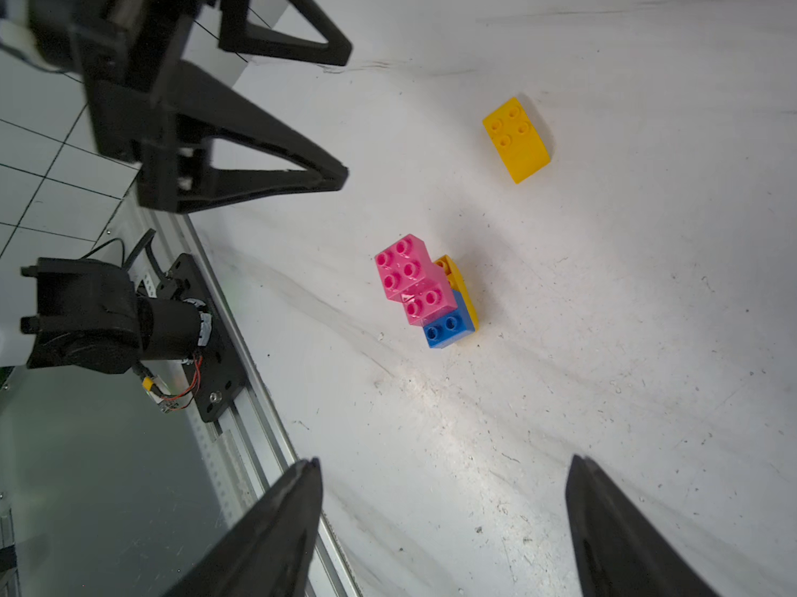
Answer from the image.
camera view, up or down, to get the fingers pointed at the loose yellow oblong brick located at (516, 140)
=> Up.
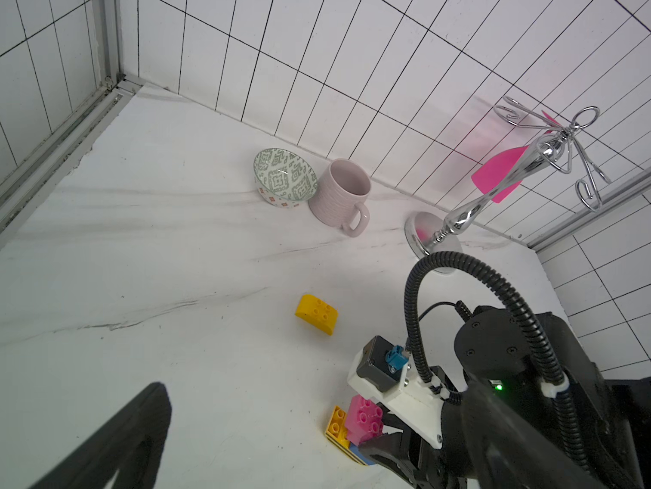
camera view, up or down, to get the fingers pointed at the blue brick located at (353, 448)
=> Down.
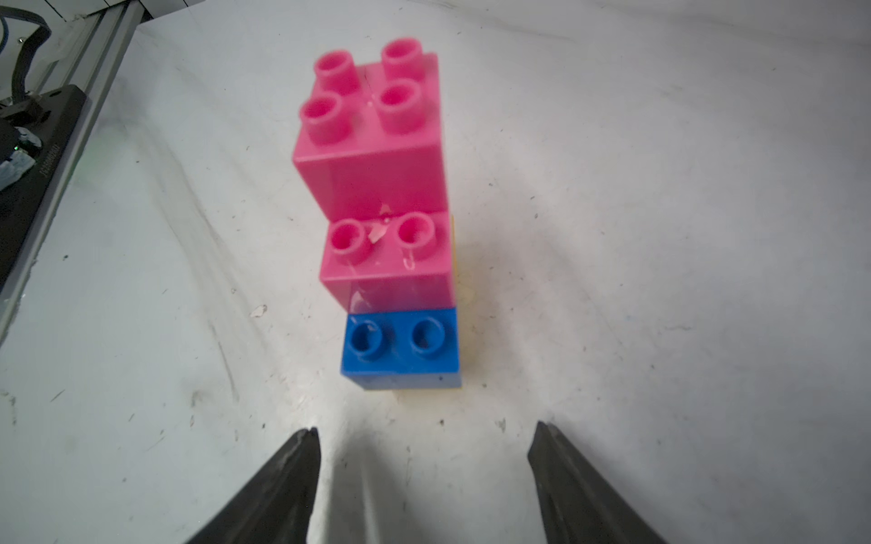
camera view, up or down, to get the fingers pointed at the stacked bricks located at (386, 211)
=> Up.
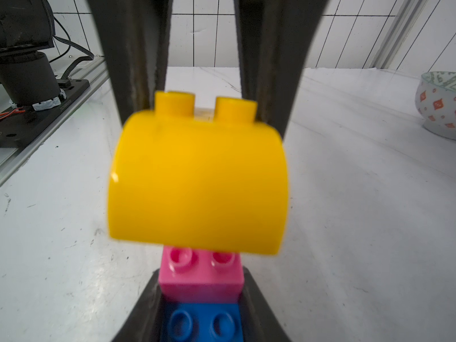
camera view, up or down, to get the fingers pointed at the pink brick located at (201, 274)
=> Up.
